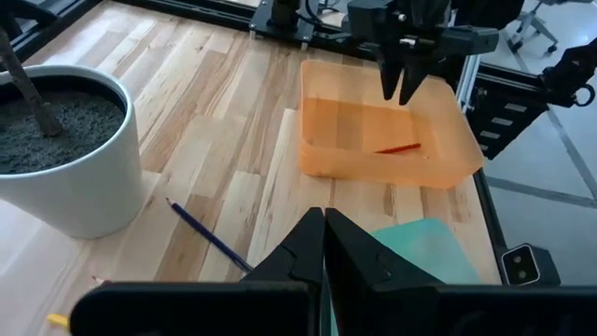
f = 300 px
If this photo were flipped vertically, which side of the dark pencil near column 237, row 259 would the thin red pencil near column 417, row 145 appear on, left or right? right
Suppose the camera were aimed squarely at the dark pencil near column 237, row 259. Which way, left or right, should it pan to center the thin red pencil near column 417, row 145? right
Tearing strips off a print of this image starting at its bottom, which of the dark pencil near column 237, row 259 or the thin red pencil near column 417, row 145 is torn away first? the dark pencil
